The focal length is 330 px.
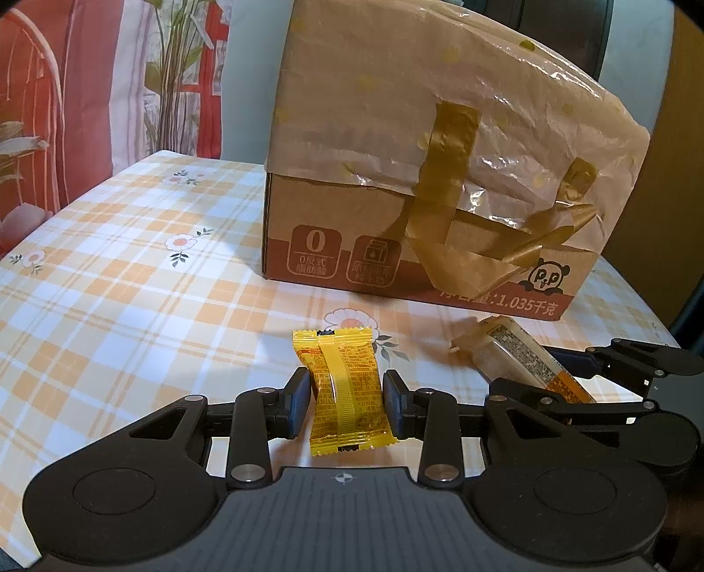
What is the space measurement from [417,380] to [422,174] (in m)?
0.134

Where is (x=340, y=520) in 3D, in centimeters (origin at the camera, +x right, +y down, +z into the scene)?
(-0.1, 3.8, 4.7)

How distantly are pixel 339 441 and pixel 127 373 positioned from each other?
13.3cm

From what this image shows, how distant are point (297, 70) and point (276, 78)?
110.9 centimetres

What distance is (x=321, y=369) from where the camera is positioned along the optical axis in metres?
0.152

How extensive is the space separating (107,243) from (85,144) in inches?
9.67

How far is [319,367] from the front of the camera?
153mm

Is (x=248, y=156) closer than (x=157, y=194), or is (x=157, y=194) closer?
(x=157, y=194)

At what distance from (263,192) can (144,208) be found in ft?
0.504

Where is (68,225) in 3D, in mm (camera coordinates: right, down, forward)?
(-316, -83, 267)

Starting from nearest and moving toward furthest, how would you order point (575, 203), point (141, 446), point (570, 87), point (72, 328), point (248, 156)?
point (141, 446) < point (570, 87) < point (72, 328) < point (575, 203) < point (248, 156)

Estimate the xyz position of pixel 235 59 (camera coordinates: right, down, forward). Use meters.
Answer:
(-0.368, -0.799, 0.838)

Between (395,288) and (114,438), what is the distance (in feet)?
0.737

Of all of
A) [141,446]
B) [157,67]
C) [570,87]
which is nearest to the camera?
[141,446]

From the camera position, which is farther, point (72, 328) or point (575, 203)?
point (575, 203)

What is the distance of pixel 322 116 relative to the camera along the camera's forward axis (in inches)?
6.87

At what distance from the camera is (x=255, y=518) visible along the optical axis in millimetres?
46

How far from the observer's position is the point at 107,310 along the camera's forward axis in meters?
0.195

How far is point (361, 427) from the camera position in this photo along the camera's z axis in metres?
0.138

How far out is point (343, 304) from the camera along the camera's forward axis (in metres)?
0.252

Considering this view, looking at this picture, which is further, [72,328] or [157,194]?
[157,194]

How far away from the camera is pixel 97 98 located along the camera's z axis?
0.313 m

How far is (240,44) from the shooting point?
0.815 metres
